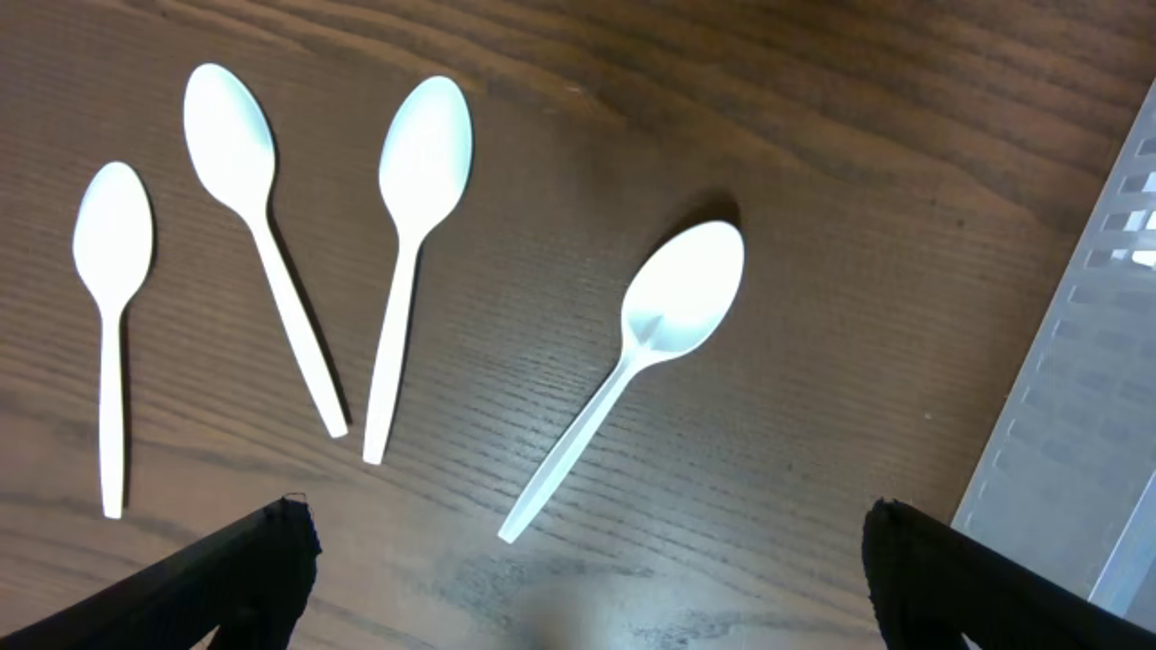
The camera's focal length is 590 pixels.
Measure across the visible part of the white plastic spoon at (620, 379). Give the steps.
Physical size: about 16.8 cm
Edges: (505, 541), (730, 226)
Apparent size = sqrt((730 - 505)^2 + (541 - 226)^2) = 387 px
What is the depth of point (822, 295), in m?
0.235
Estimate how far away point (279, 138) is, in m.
0.248
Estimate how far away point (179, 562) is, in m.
0.071
